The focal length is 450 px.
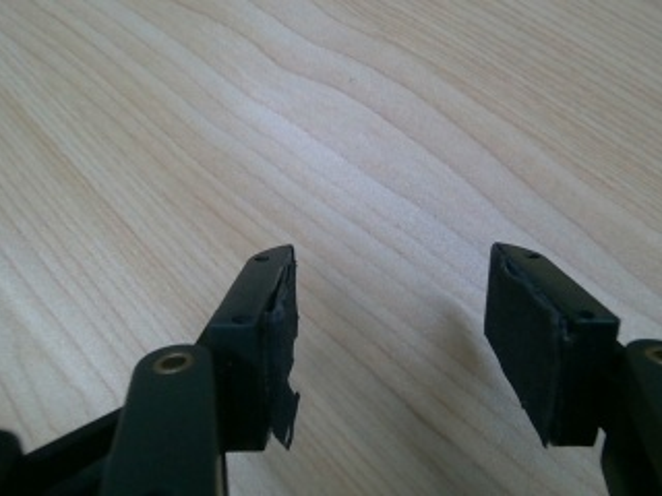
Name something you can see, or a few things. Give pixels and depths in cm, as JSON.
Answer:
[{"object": "table", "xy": [435, 125], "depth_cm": 13.9}]

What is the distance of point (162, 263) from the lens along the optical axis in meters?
0.126

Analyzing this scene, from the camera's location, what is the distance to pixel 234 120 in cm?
14.3

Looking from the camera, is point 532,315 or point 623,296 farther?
point 623,296

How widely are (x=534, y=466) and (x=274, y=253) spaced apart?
7.8 cm

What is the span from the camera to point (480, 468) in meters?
0.103

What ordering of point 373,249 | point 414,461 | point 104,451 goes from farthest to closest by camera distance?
point 373,249, point 414,461, point 104,451

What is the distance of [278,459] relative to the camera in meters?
0.106

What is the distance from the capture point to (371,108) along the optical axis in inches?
5.59

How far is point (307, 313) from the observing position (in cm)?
11.9

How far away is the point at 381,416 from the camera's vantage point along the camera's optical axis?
0.109 metres

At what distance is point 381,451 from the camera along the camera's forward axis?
0.106 m

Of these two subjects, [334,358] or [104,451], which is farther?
[334,358]

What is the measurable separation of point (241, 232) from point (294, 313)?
1.72 inches

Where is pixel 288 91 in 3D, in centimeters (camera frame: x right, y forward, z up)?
(-1.3, 14.6, 5.0)

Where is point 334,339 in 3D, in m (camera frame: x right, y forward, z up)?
(0.001, 0.116, -0.024)

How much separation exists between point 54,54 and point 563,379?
17.9 cm

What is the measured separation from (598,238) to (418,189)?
0.172 ft
